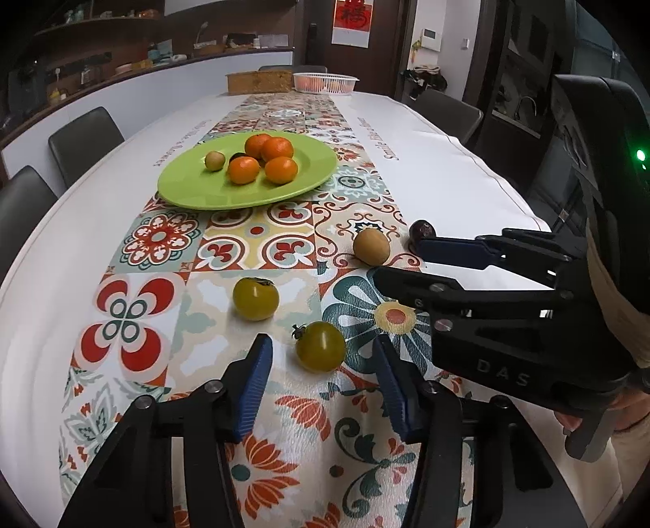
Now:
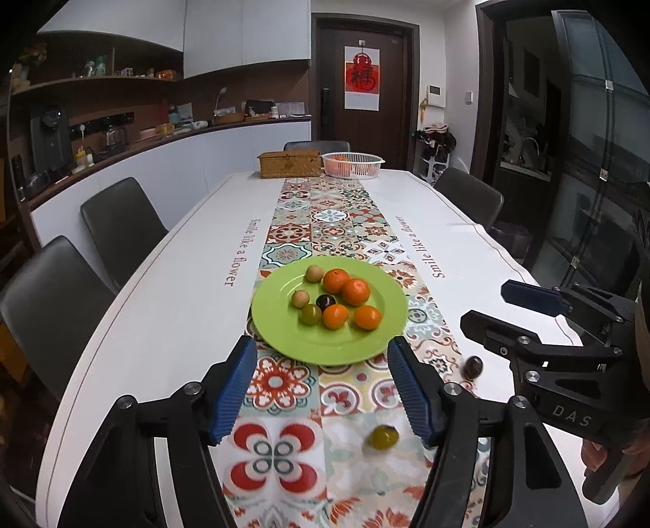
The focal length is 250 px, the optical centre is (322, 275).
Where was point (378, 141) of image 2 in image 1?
[366, 79]
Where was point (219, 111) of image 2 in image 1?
[199, 45]
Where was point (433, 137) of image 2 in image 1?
[422, 76]
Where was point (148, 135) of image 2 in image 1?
[124, 70]
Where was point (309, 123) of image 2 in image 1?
[291, 53]
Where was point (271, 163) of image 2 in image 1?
[238, 80]
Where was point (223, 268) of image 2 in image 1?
[157, 155]
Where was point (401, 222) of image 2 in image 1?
[361, 121]
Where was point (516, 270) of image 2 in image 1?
[491, 176]
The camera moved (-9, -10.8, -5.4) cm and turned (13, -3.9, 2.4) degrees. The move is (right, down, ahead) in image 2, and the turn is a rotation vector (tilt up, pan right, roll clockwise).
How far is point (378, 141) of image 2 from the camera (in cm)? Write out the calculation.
Same point in image 1: (366, 79)
Lens distortion: too large to triangulate
Estimated depth ≈ 216.5 cm
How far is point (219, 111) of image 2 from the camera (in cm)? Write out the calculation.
Same point in image 1: (199, 45)
Lens distortion: too large to triangulate
Estimated depth ≈ 168.4 cm
